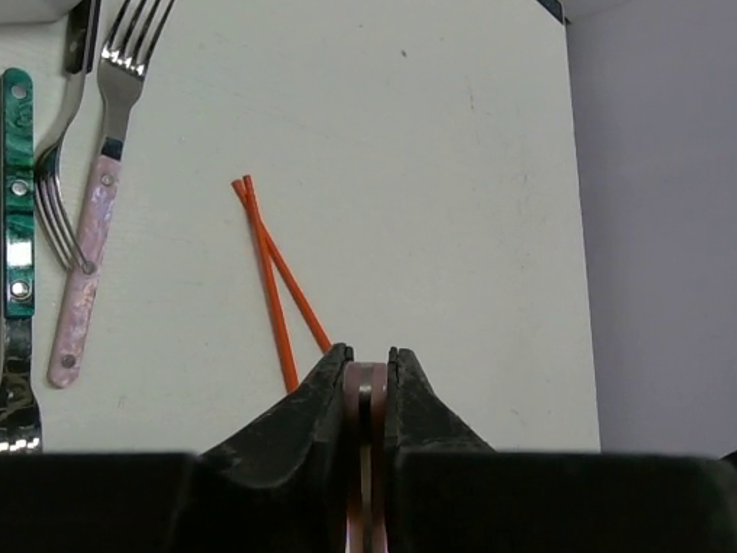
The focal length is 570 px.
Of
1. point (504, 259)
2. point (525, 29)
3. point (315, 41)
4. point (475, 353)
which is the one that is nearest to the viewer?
point (315, 41)

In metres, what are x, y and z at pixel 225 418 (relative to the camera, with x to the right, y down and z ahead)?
(-0.085, 0.085, 0.339)

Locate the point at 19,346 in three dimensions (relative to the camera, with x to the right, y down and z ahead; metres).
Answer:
(-0.157, 0.031, 0.260)

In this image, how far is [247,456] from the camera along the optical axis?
7.7 centimetres

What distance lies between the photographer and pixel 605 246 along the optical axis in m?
0.83

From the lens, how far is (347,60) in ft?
1.49

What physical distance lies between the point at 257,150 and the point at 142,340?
14.5cm

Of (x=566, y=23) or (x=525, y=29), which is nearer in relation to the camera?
(x=525, y=29)

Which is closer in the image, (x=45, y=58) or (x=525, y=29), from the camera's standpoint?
(x=45, y=58)

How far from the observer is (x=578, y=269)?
76.0 cm

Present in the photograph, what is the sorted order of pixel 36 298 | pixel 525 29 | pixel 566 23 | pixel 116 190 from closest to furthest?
pixel 36 298 < pixel 116 190 < pixel 525 29 < pixel 566 23

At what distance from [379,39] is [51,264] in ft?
1.08

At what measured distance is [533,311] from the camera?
2.131 feet

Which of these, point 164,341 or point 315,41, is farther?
point 315,41

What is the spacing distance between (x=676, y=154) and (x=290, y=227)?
0.62m

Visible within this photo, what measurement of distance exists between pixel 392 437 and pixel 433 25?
539mm

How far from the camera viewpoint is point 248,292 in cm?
36.2

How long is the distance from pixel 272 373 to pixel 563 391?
45.0cm

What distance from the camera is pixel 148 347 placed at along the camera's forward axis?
310mm

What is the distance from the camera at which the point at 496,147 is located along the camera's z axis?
0.62 m

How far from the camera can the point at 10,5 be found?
25.9 cm

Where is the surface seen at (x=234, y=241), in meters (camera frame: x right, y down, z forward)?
(-0.083, -0.021, 0.357)

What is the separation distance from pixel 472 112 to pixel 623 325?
413 mm
